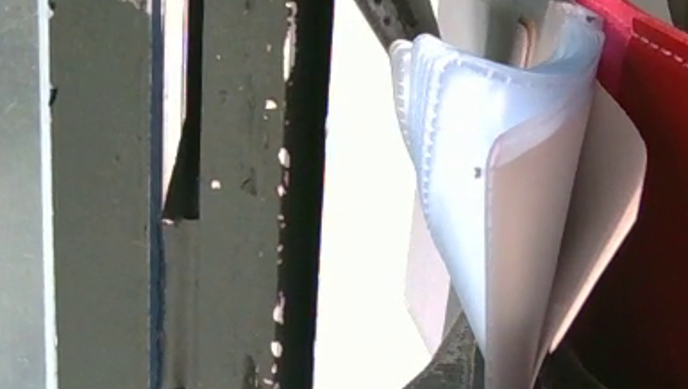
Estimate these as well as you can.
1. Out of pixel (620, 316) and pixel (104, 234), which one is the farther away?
Pixel (104, 234)
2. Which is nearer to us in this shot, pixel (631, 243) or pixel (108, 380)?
Pixel (631, 243)
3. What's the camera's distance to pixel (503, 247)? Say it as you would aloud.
Nine centimetres
